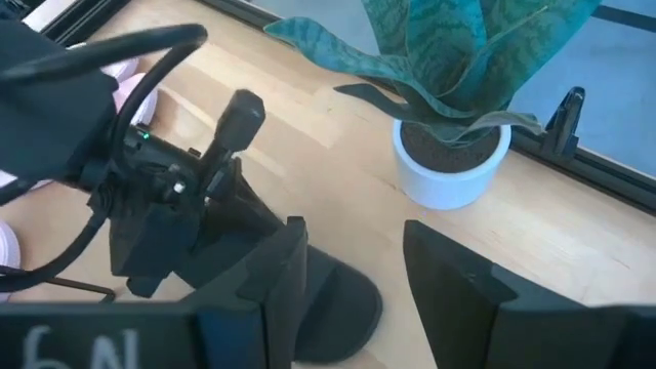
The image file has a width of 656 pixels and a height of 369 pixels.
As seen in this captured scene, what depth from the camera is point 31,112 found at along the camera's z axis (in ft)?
0.47

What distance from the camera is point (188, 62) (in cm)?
49.3

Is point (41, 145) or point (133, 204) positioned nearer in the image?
point (41, 145)

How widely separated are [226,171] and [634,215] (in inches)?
13.80

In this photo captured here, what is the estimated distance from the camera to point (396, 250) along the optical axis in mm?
321

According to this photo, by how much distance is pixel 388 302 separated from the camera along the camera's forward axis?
0.995ft

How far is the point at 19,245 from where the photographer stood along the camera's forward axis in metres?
0.42

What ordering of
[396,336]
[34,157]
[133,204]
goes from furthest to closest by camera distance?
[396,336] > [133,204] > [34,157]

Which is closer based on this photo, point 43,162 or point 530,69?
point 43,162

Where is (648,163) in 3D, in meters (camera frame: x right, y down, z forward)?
(0.278, -0.018, 0.286)

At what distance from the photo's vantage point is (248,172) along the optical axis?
1.281 ft

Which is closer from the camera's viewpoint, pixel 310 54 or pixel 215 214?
pixel 310 54

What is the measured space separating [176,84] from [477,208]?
1.413 ft

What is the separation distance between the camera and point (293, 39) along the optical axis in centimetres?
14.4

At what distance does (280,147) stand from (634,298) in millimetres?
360

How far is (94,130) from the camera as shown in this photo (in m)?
0.16

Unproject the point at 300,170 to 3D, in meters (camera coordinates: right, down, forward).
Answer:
(-0.031, -0.016, 0.377)

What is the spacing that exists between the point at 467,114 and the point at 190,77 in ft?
1.34

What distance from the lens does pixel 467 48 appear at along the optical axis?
0.21 m

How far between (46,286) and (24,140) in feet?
1.11

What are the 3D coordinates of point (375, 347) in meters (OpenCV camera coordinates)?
(0.042, 0.144, 0.291)

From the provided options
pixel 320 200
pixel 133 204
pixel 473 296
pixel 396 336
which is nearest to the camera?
pixel 473 296

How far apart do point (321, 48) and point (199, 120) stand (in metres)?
0.34
